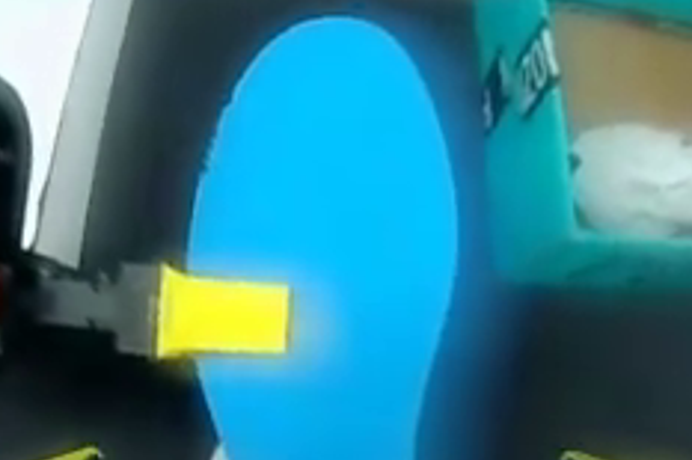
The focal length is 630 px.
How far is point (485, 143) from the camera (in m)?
0.555
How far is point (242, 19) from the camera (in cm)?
56.5
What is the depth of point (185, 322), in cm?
17.8
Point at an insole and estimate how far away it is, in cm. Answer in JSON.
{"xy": [331, 197], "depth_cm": 20.4}
